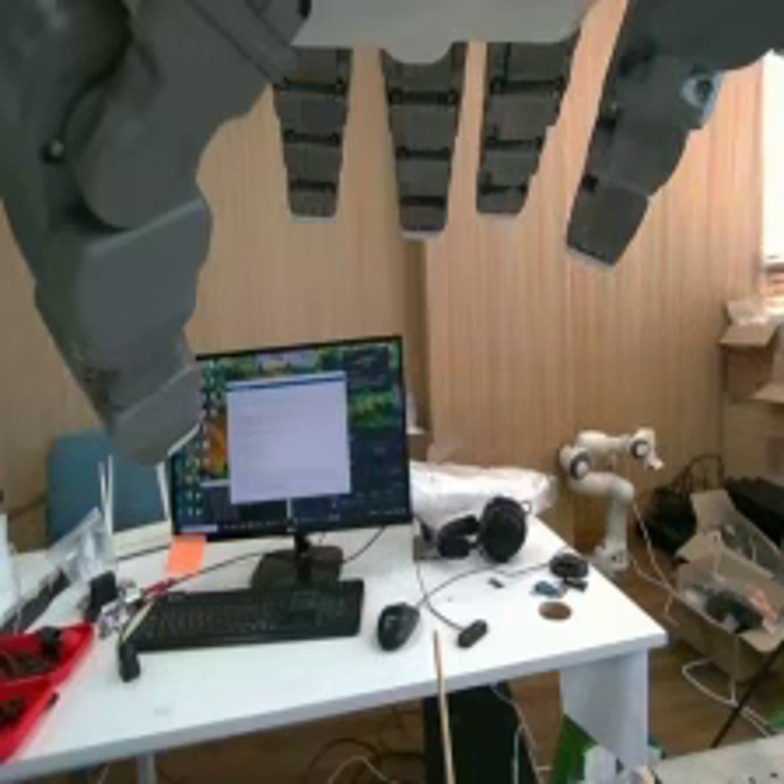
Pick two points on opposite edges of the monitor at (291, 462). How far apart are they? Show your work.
Physical size ≈ 54.7 cm
Endpoints: (172, 473), (406, 453)
Size in pixels = √((406 - 172)² + (473 - 453)²) = 235 px
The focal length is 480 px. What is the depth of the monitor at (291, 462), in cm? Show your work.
Distance from the camera = focal length × physical size / size in pixels = 480 × 54.7 / 235 = 111.7 cm
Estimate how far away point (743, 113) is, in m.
2.857
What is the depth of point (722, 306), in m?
2.902
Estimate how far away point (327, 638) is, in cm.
88.6
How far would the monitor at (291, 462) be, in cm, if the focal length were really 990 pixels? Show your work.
Distance from the camera = focal length × physical size / size in pixels = 990 × 54.7 / 235 = 230.4 cm
